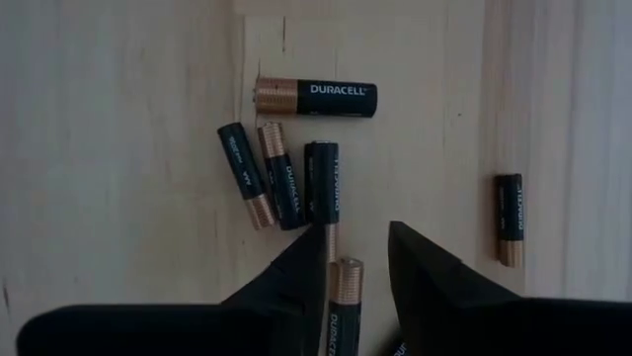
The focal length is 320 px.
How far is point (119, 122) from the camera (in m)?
0.12
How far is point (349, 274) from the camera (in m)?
0.13
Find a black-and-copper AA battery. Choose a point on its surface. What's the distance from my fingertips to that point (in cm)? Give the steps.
Where the fingertips would meet: pixel (349, 234), depth ≈ 10.9 cm
Black-and-copper AA battery: pixel (508, 182), depth ≈ 14.5 cm
Forward = object depth − fingertip depth = 14.5 − 10.9 = 3.6 cm
Right of the fingertips ≈ 7.6 cm
Down from the fingertips ≈ -1.7 cm
Distance = √(forward² + right² + down²) = √(3.6² + 7.6² + (-1.7)²) = 8.6 cm
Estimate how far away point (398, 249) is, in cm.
8.6
